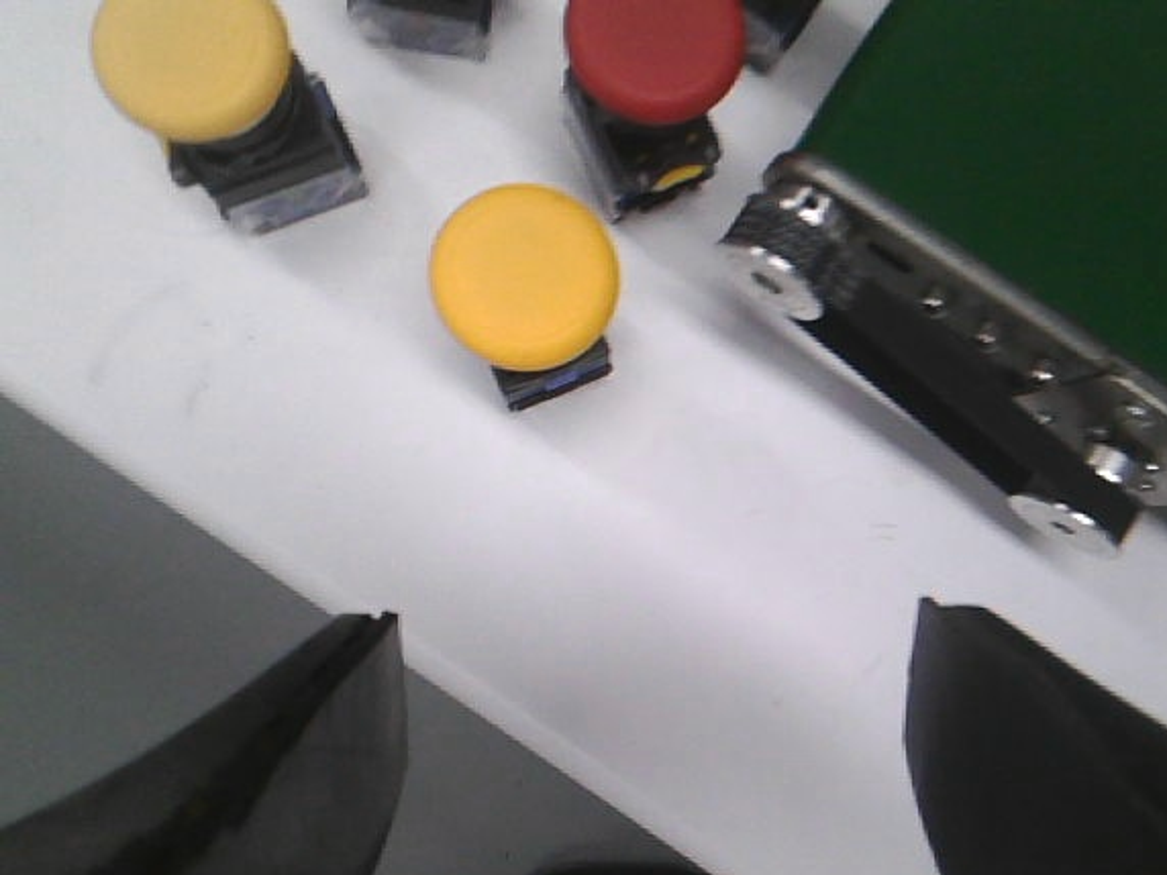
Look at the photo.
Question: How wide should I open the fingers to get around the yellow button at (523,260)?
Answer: 38 millimetres.

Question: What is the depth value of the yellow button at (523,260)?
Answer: 200 millimetres.

